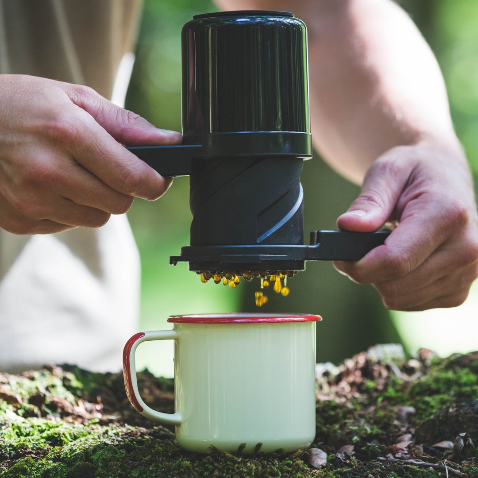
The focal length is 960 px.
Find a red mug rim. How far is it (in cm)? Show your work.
Pixel: (244, 318)
Edges: (167, 319), (321, 318)
Span in the image = sqrt((321 - 167)^2 + (319 - 318)^2) = 154 px
True span: about 8.7 cm
Distance = focal length * true span / span in the image = 960 * 8.7 / 154 = 54.2 cm
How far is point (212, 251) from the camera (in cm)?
53.2
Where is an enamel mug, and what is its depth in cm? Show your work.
Pixel: (237, 381)
Edges: (124, 372), (314, 387)
Span in the image = sqrt((314 - 124)^2 + (387 - 372)^2) = 191 px
True span: about 10.7 cm
Distance = focal length * true span / span in the image = 960 * 10.7 / 191 = 53.8 cm
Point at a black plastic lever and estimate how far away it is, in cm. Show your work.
Pixel: (344, 244)
Edges: (308, 248), (389, 234)
Span in the image = sqrt((389 - 308)^2 + (248 - 234)^2) = 82 px
True span: about 5.0 cm
Distance = focal length * true span / span in the image = 960 * 5.0 / 82 = 58.5 cm
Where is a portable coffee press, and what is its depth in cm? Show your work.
Pixel: (248, 149)
Edges: (231, 13), (260, 304)
Span in the image = sqrt((260 - 231)^2 + (304 - 13)^2) = 292 px
True span: about 16.1 cm
Distance = focal length * true span / span in the image = 960 * 16.1 / 292 = 52.9 cm
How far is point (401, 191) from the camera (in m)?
0.65
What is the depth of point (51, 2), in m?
0.80
